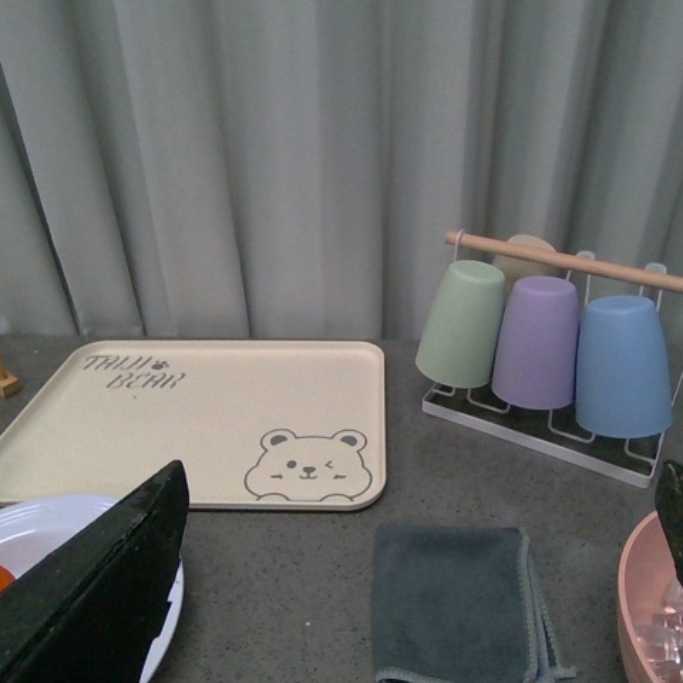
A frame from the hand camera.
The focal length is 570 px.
(1) How far apart are the jaw tips and the grey cloth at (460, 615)? Roughly is fine.
Solution: 0.34 meters
